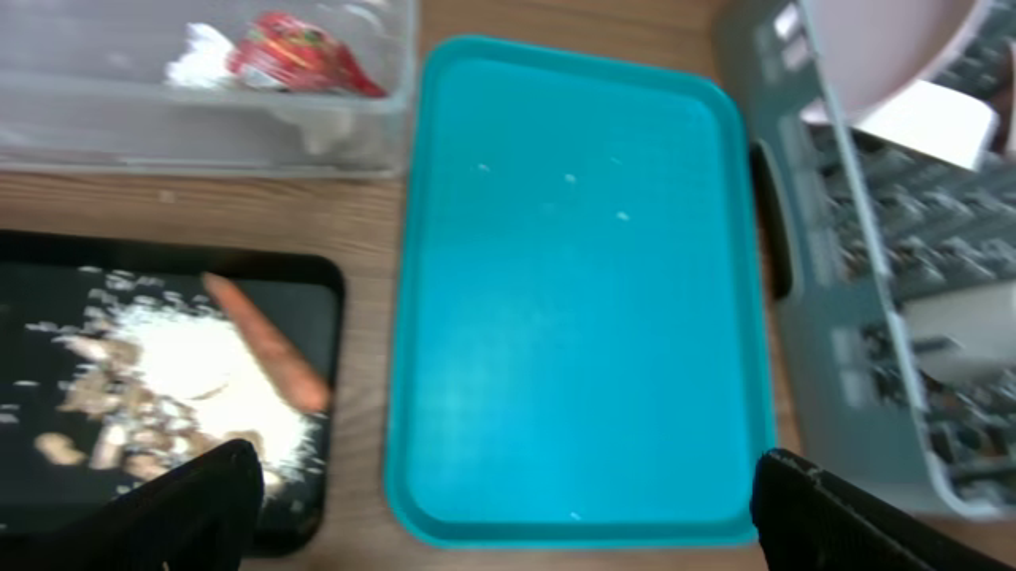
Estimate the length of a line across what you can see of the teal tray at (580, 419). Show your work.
Physical size ≈ 30.5 cm
Opposite edges: (398, 287), (762, 314)
Apparent size = sqrt((762 - 398)^2 + (314 - 287)^2) = 365 px
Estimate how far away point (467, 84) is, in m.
0.451
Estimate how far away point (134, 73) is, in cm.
39.0
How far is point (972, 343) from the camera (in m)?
0.389
